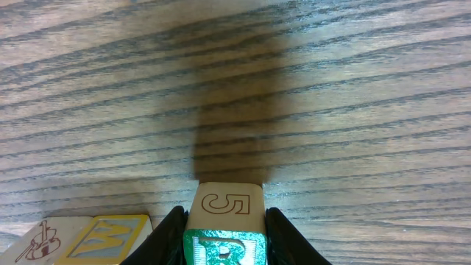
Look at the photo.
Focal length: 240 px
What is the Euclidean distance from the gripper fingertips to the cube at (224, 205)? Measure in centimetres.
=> 0.6 centimetres
